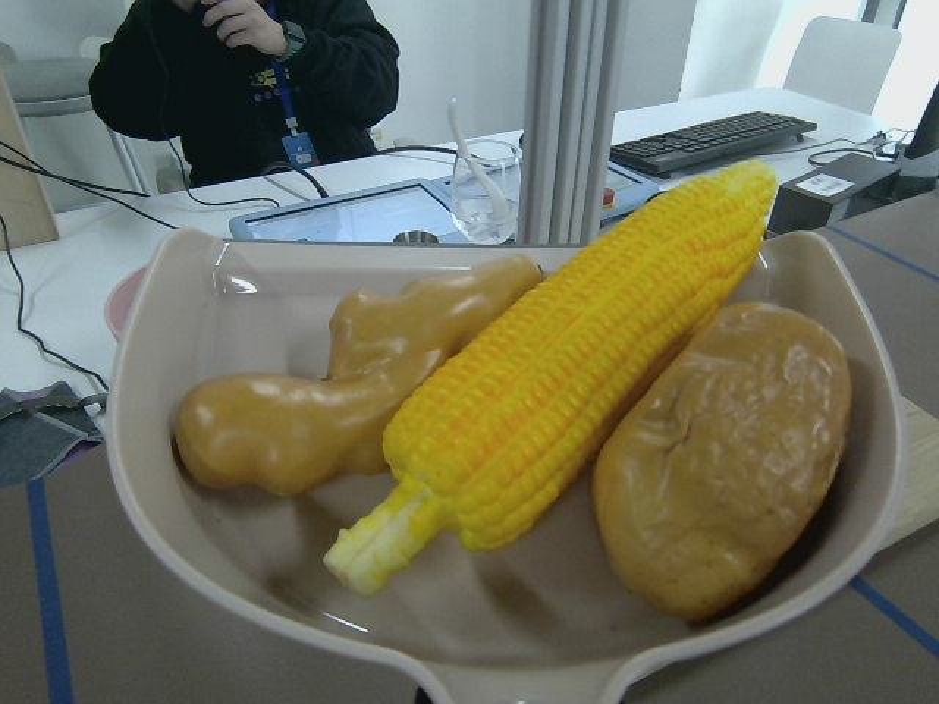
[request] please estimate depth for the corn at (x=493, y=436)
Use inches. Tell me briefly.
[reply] The z-distance from the camera to the corn at (x=493, y=436) is 7.1 in.
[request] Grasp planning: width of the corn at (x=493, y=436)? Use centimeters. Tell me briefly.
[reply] Measured across, the corn at (x=493, y=436) comes to 4.6 cm.
